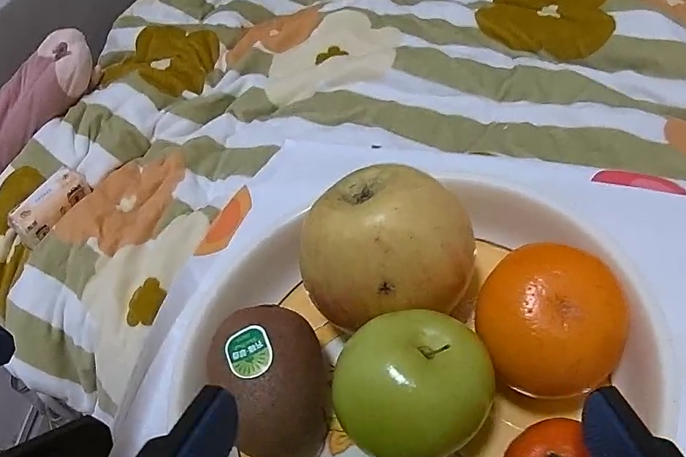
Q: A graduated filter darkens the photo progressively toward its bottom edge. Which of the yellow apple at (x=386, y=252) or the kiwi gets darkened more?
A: the kiwi
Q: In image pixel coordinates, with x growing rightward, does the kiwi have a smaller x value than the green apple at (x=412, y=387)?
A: yes
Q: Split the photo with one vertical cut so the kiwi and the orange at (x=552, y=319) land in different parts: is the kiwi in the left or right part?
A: left
